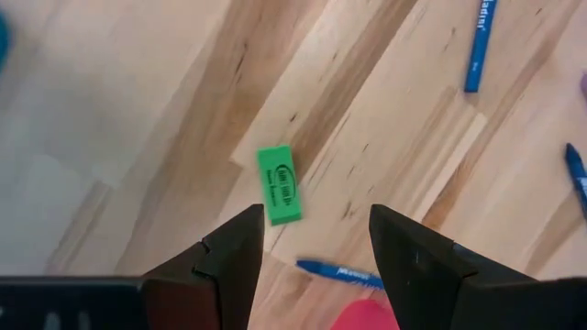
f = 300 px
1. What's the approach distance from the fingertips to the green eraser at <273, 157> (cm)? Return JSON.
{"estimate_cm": 6.9}
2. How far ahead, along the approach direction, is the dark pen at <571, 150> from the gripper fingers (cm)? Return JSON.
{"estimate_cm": 10.5}
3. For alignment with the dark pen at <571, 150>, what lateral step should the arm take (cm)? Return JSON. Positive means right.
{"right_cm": 18.6}
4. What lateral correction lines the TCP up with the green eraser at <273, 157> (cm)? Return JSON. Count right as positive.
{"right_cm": -2.3}
